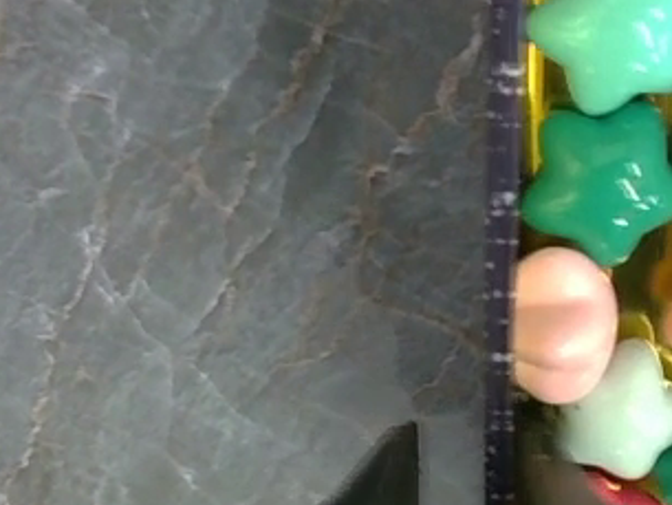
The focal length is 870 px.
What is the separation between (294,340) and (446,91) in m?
0.05

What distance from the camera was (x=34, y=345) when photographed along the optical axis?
170mm

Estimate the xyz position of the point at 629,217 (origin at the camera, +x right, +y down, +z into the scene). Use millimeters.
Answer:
(41, -5, 117)

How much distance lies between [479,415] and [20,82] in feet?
0.31

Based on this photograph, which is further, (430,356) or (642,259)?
(430,356)

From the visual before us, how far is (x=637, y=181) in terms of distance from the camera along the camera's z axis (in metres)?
0.12

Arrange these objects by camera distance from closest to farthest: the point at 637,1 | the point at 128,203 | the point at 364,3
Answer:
the point at 637,1 → the point at 364,3 → the point at 128,203

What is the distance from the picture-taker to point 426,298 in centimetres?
15.0

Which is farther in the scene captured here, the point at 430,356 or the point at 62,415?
the point at 62,415

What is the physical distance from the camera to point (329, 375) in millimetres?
159

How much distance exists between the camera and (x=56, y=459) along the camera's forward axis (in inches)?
7.03

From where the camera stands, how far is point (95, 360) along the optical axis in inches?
6.64

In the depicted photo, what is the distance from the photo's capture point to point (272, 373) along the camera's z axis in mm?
161

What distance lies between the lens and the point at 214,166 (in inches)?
5.92

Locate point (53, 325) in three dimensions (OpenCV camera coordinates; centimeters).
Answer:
(-5.1, 1.4, 16.8)

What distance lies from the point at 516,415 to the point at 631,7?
5.9cm

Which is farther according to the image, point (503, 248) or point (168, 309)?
point (168, 309)

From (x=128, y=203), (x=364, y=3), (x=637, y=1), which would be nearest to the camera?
(x=637, y=1)

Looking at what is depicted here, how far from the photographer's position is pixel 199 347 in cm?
16.3

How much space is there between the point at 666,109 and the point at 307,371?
0.08 m

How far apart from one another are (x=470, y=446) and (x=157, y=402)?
60 millimetres

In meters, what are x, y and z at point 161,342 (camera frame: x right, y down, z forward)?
(-0.031, 0.017, 0.164)

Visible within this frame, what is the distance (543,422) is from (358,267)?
0.04 meters
